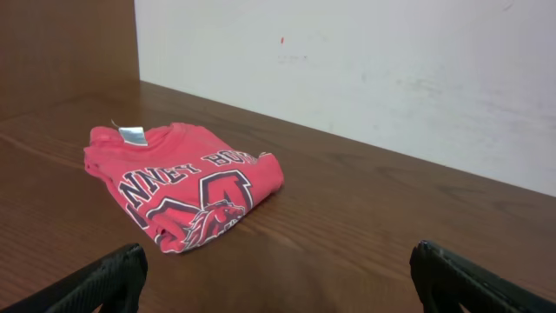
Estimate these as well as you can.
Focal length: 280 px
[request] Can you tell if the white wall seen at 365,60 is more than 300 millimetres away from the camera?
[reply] yes
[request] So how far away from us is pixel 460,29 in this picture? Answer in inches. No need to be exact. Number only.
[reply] 19
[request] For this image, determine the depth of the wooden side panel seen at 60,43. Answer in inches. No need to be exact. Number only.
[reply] 21
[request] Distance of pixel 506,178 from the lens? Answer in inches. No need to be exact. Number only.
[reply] 23
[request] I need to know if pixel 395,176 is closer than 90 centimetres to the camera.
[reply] yes
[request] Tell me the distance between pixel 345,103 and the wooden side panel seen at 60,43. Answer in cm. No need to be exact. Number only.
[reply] 57
